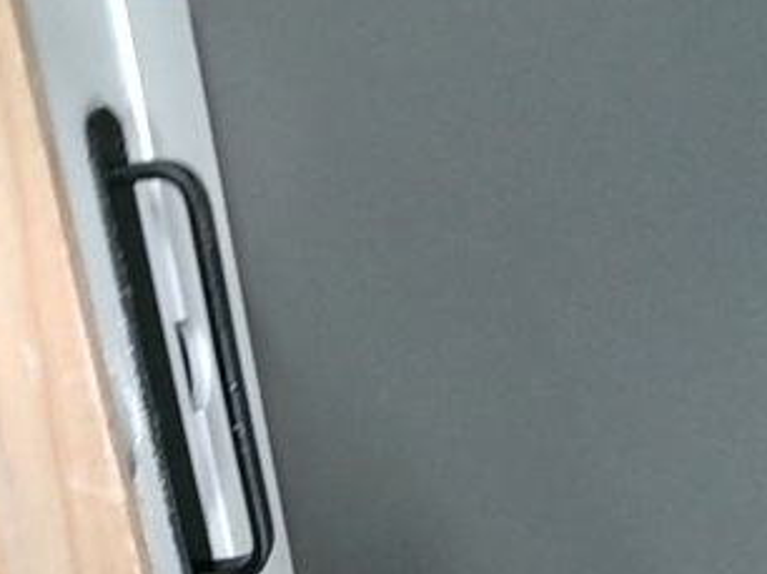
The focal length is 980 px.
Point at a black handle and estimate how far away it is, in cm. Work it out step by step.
Position in the image: (211, 572)
Opposite edges: (154, 397), (242, 378)
Span in the image = √((242 - 154)² + (397 - 378)²) = 90 px
Physical span ≈ 3.5 cm
Depth = focal length · physical span / span in the image = 980 · 3.5 / 90 = 38.1 cm
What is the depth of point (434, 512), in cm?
54.4
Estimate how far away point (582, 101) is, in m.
0.474
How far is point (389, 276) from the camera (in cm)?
50.9
